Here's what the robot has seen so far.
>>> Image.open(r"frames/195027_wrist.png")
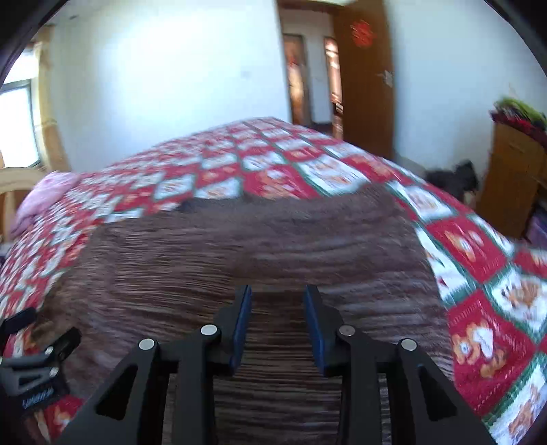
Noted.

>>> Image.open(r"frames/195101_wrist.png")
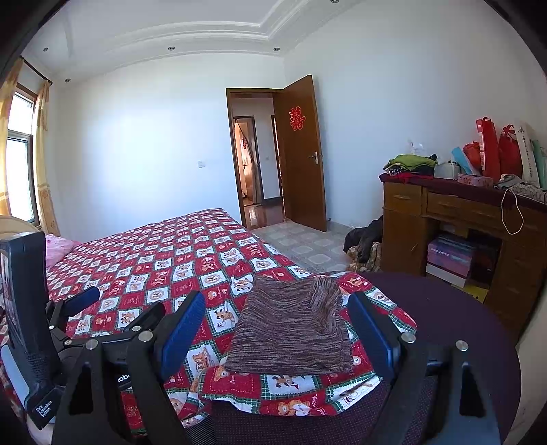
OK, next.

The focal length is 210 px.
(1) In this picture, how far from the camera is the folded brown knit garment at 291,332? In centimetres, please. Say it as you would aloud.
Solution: Thirty-five centimetres.
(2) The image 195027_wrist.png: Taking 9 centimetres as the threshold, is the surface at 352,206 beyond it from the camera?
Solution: Yes.
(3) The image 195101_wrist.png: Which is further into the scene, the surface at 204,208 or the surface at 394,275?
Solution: The surface at 204,208.
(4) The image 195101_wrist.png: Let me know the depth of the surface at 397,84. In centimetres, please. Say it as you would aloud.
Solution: One hundred fifteen centimetres.
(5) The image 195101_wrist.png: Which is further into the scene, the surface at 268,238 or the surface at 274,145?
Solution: The surface at 274,145.
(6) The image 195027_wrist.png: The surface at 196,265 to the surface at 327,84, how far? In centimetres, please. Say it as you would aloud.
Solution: Four hundred forty-two centimetres.
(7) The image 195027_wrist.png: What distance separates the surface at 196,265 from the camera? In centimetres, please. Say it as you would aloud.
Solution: Eighteen centimetres.
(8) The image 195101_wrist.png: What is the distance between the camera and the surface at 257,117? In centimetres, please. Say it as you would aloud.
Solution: Four hundred thirteen centimetres.
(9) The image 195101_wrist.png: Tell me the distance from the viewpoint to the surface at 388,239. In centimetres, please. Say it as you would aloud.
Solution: One hundred twenty-four centimetres.
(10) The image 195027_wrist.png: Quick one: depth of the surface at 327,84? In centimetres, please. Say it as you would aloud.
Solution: Three hundred twenty-four centimetres.
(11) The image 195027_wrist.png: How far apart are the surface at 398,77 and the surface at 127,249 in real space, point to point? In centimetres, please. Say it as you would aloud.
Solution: Two hundred thirty-three centimetres.
